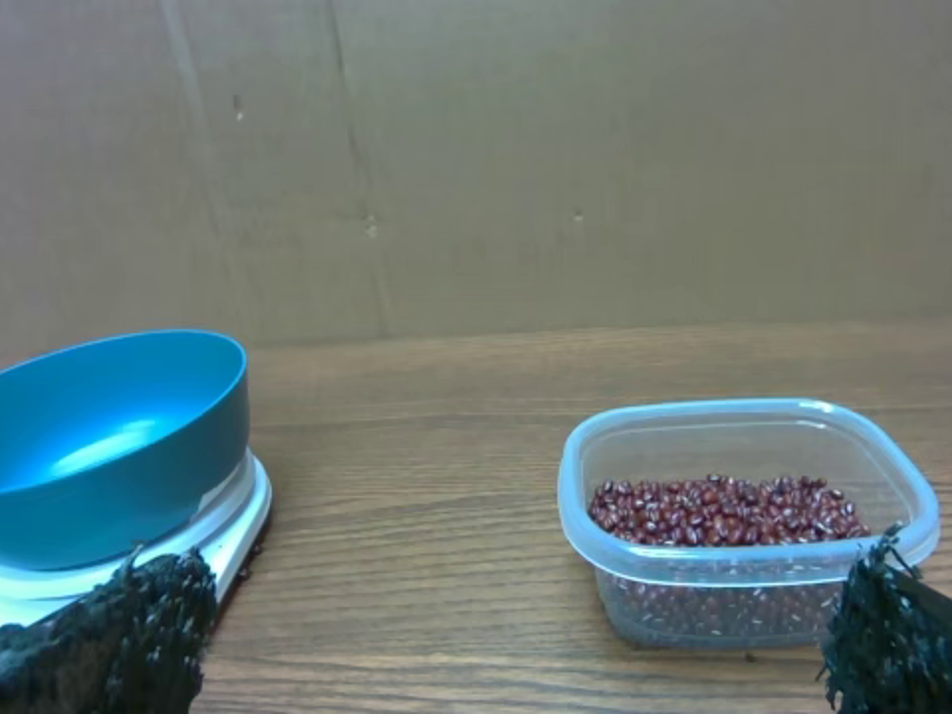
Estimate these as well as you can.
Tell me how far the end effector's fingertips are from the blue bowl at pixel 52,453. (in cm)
The gap is 41.3 cm.
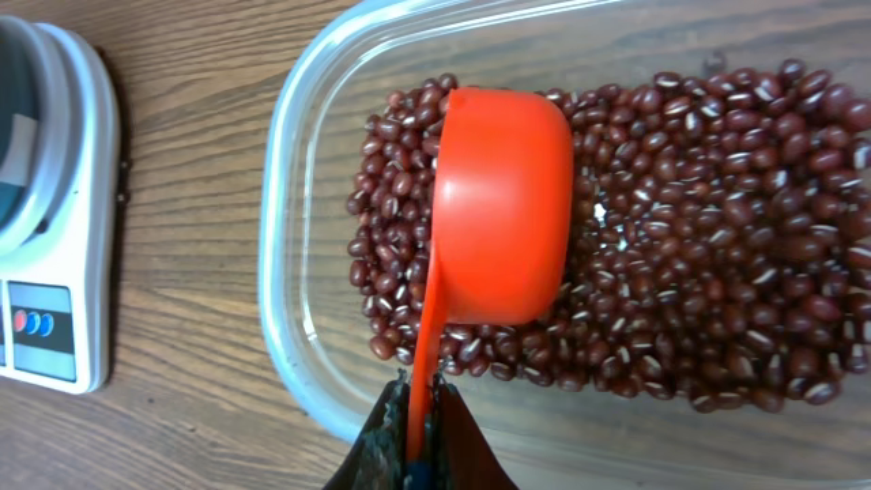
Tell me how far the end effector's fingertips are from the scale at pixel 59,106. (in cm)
The gap is 26.7 cm.
